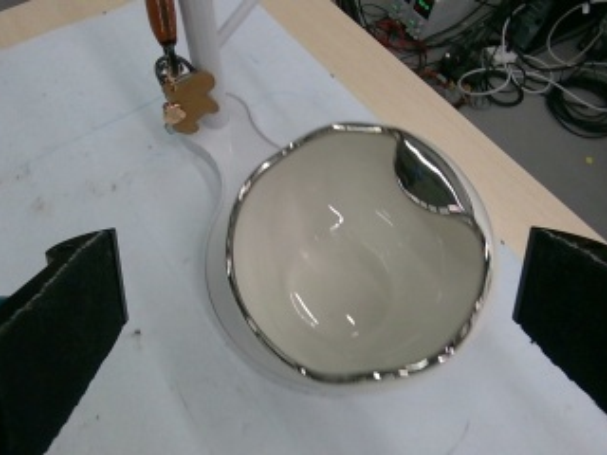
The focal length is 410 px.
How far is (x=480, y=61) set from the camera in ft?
4.208

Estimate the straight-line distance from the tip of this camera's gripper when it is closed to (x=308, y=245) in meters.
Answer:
0.160

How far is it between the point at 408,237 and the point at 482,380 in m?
0.106

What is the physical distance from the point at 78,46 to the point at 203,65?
0.192 meters

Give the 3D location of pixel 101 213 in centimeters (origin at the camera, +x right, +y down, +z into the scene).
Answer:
(-14.8, -1.0, 29.2)

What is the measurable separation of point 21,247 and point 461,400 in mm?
308

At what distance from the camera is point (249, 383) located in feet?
0.818

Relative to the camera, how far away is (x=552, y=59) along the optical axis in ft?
4.359

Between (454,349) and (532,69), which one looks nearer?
(454,349)

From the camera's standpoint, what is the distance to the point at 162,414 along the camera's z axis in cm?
23.7

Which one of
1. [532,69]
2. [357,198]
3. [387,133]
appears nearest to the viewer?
[387,133]

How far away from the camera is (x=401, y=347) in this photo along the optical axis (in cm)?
19.7

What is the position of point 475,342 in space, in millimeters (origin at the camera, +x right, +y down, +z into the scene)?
(110, 74, 273)

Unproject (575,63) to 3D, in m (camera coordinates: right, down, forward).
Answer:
(0.830, -0.503, 1.314)

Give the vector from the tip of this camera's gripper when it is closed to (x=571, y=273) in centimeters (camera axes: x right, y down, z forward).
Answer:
(5.0, 0.2, -3.1)

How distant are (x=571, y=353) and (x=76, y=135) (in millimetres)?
350

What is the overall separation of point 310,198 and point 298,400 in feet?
0.404

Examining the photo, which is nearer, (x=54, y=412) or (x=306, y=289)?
(x=54, y=412)

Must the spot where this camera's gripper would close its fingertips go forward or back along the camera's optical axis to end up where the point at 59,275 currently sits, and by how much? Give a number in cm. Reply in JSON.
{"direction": "back", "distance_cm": 4.8}

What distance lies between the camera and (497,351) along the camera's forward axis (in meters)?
0.272

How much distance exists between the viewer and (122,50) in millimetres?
368

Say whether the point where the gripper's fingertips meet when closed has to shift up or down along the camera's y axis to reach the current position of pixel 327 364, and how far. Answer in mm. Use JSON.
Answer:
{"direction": "down", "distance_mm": 59}

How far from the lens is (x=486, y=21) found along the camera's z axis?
133.3 cm

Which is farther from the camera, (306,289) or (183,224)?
(183,224)

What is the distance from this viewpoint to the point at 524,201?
34.8 centimetres

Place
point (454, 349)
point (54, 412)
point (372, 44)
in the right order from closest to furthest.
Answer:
point (54, 412)
point (454, 349)
point (372, 44)

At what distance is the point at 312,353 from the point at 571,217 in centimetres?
26.1
